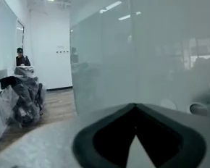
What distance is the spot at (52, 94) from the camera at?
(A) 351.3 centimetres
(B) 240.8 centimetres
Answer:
A
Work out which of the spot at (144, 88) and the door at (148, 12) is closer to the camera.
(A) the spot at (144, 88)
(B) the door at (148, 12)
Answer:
B
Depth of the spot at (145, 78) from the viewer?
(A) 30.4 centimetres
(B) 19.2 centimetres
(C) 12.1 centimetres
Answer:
A
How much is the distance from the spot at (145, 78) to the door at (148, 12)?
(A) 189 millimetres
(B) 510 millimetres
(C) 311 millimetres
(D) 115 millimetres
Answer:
A
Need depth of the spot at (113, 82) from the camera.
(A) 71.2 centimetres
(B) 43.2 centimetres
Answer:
B
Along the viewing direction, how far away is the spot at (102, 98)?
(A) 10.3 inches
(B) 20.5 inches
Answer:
B
